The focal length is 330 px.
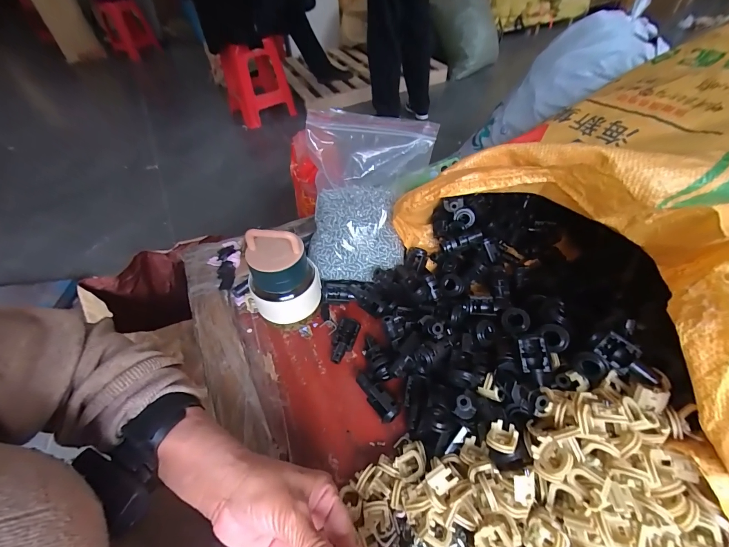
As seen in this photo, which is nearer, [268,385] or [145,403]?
[145,403]

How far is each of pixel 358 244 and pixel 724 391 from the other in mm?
321

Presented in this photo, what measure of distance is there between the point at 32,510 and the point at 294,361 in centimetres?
23.1

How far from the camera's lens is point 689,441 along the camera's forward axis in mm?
246

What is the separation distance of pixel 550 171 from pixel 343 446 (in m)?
0.326

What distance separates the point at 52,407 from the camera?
24.5 centimetres

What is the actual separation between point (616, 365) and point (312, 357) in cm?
29.5

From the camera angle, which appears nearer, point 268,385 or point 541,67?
point 268,385

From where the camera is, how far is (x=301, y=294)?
14.47 inches

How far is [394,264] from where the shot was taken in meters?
0.422

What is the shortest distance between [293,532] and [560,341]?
271 millimetres

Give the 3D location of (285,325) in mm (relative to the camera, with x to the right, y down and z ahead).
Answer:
(-93, 62, 388)

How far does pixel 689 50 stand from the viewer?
456 mm

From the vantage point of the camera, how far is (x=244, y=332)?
0.404 meters

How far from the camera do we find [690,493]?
23.8 cm

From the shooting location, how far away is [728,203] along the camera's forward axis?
263mm

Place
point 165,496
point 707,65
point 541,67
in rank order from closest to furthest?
point 165,496, point 707,65, point 541,67

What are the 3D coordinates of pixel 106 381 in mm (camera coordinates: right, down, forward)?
(-206, 86, 261)

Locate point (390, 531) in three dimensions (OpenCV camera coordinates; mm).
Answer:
(22, 216, 274)

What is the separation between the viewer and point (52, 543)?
0.533ft

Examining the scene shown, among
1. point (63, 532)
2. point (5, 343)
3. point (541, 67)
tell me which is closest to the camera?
point (63, 532)

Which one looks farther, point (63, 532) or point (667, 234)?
point (667, 234)

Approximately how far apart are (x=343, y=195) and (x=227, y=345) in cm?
23.0
